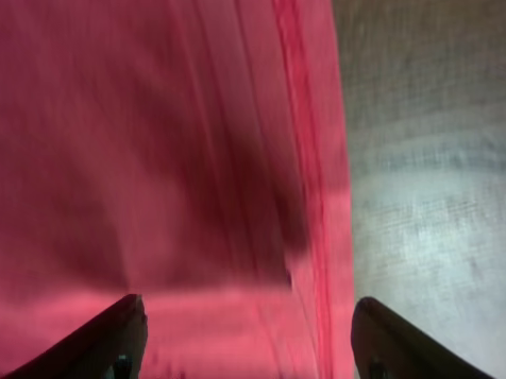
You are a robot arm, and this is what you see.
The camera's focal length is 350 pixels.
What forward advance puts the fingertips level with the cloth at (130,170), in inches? About 0.9 in, forward only.
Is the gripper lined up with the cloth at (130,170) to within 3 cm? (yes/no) No
